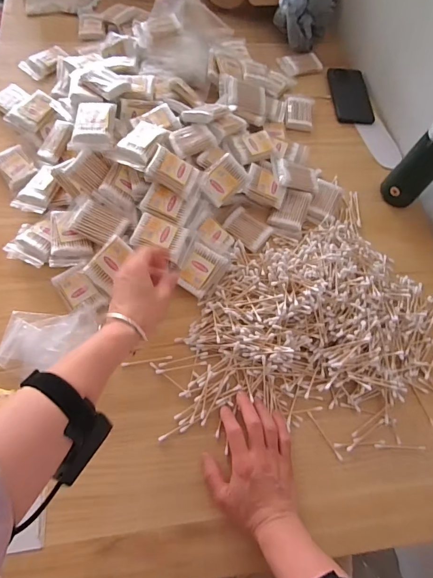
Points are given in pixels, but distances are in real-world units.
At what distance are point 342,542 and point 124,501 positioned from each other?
26.3cm

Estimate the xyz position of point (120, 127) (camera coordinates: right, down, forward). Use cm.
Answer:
(-15.7, -26.2, 58.4)

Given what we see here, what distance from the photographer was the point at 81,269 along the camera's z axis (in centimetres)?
50.5

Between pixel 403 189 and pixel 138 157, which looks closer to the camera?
pixel 138 157

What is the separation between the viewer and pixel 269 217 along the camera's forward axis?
0.61 meters

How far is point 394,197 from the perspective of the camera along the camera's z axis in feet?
2.08

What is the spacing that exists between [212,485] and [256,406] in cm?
10.7

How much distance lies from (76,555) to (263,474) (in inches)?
8.91

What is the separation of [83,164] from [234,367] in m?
0.36

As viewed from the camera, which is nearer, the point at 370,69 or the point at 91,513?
the point at 91,513

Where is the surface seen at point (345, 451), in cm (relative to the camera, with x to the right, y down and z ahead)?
(16.2, 20.4, 48.7)

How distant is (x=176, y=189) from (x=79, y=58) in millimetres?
381

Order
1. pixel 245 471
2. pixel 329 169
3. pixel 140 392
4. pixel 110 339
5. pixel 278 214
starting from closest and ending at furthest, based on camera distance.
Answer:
pixel 110 339 → pixel 245 471 → pixel 140 392 → pixel 278 214 → pixel 329 169

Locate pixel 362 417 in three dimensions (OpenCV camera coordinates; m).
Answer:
(0.191, 0.167, 0.504)

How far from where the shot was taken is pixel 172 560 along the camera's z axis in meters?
0.43

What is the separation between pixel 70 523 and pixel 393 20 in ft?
3.15

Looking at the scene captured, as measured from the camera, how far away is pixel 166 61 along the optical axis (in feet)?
2.20

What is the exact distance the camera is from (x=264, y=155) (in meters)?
0.60

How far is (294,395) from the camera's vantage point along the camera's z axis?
50.4 centimetres

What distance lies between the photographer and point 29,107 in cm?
60.1

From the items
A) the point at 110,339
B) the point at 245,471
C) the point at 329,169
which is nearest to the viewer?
the point at 110,339

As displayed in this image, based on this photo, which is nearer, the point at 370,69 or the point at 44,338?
the point at 44,338

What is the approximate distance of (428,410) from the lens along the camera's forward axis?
0.52m
